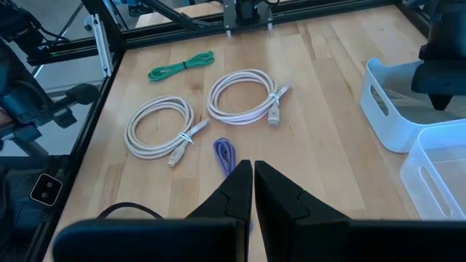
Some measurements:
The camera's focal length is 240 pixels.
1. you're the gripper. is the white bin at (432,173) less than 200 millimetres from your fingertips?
nope
